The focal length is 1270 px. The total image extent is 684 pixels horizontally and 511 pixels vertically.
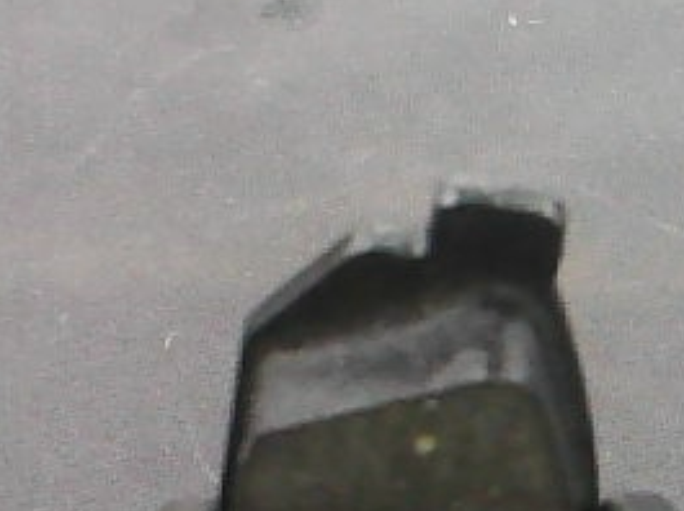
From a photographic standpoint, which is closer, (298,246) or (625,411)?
(625,411)

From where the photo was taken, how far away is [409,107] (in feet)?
1.742

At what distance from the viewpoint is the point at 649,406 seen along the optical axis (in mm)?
407

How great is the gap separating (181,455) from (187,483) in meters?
0.012

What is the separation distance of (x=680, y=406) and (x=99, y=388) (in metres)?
0.190

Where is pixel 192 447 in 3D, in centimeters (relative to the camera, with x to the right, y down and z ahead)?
(-4.7, 6.0, 40.3)

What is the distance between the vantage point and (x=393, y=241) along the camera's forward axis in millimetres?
125

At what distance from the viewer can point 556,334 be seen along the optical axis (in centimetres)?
12.4

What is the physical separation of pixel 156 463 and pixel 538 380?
0.984ft

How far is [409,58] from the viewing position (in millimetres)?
557

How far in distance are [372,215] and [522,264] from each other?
356 millimetres

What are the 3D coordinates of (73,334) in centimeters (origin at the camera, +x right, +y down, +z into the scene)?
(-9.1, 2.7, 44.3)

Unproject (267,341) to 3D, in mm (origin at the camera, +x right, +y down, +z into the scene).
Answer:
(-8, 9, 131)

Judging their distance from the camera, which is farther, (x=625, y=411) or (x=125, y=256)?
(x=125, y=256)

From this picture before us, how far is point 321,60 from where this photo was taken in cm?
55.8

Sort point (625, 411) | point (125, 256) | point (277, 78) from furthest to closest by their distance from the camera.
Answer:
point (277, 78) > point (125, 256) > point (625, 411)

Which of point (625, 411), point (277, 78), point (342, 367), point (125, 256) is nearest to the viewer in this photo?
point (342, 367)

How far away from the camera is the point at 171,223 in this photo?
482 mm

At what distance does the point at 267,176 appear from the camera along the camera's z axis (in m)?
0.501

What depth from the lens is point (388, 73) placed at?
549 millimetres

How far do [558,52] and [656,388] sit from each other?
196mm

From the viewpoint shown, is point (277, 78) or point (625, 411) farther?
point (277, 78)

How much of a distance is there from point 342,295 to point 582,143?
15.58 inches
